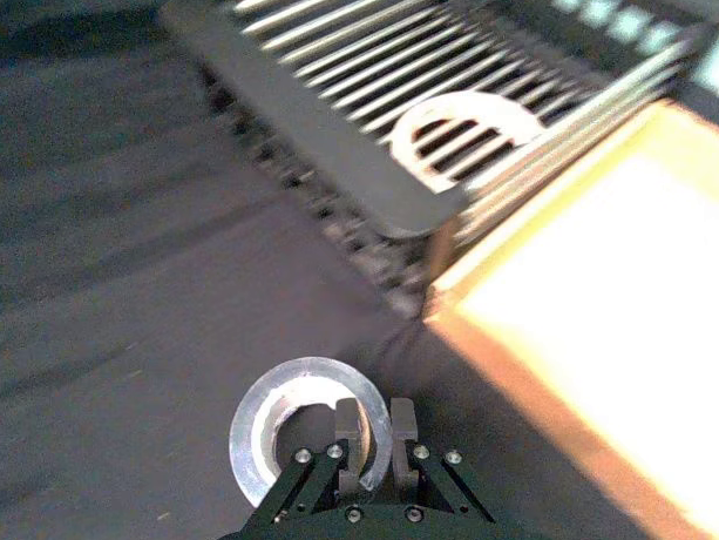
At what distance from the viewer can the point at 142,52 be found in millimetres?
386

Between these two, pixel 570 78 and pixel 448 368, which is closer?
pixel 448 368

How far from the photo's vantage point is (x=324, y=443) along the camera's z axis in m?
0.214

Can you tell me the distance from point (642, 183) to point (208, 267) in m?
0.275

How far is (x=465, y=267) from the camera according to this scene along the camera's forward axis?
0.218 metres

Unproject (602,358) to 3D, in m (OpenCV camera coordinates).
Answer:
(0.123, 0.045, 0.232)

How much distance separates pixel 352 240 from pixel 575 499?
0.538ft

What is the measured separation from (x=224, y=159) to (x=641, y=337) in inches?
10.77

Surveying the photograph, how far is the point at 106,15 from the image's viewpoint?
41.8 cm

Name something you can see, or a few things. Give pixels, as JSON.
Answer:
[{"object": "silver tape", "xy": [275, 419]}]

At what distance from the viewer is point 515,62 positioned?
35.0 cm

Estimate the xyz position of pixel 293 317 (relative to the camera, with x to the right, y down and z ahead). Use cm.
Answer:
(-3.5, 2.6, 24.9)

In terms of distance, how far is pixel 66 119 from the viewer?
0.342 metres

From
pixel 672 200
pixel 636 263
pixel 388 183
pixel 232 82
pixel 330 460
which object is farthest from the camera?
pixel 672 200

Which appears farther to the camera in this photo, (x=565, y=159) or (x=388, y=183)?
(x=565, y=159)

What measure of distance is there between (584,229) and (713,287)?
0.073 meters

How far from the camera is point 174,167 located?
1.025 feet

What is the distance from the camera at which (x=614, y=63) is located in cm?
31.9
